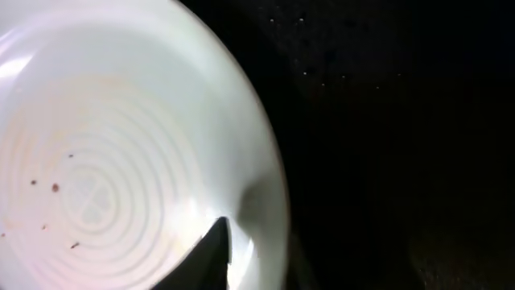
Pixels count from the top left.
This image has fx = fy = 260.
### In this picture, the plate at x=140, y=155 is left of the gripper or right?
Left

### How much farther forward along the approach axis is the plate at x=140, y=155 than the fingertips?
26 mm

### gripper cam: up or down to line up with the plate at x=140, y=155?
Up

